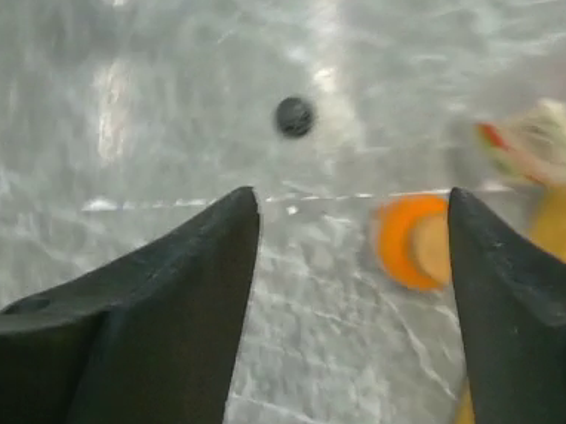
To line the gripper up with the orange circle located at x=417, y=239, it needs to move 3.1cm right.
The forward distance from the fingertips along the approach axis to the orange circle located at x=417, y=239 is 8.6cm.
